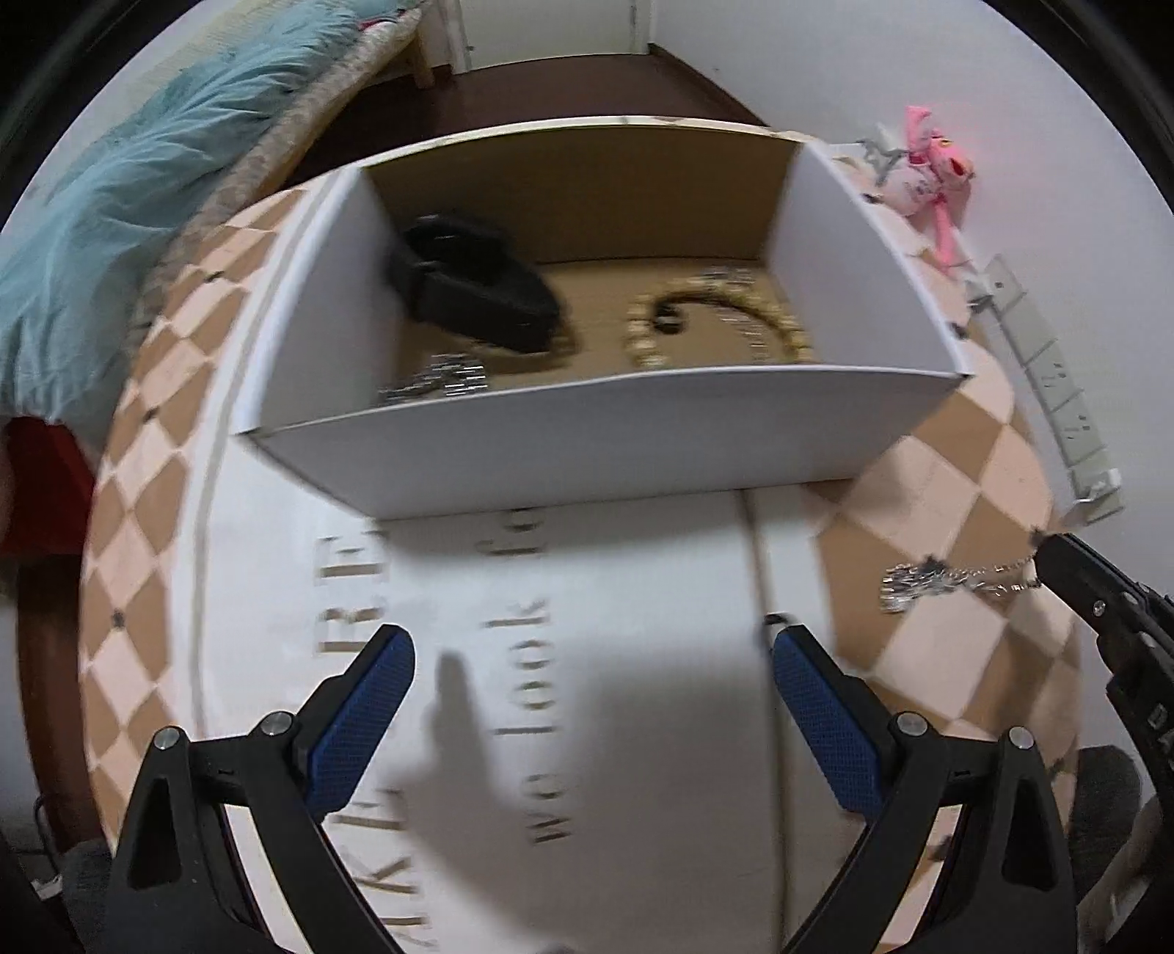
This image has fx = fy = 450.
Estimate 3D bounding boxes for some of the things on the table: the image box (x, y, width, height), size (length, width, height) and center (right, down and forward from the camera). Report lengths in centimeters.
1. white cardboard box: [234, 117, 734, 401]; [18.3, 12.6, 7.0]; [0.5, -6.1, 13.6] cm

